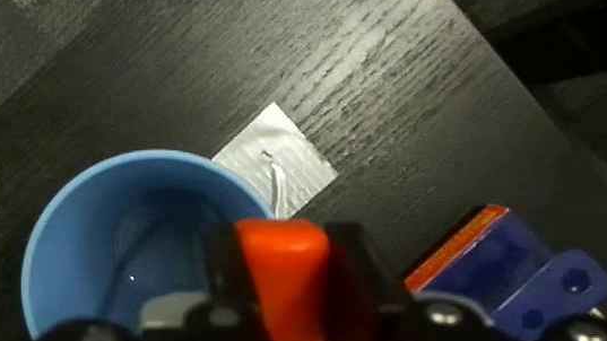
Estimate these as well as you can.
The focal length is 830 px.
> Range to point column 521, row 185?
15.9 in
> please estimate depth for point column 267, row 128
15.6 in
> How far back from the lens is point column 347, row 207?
15.7 in
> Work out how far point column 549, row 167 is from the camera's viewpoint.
16.0 in
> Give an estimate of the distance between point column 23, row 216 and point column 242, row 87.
4.9 in
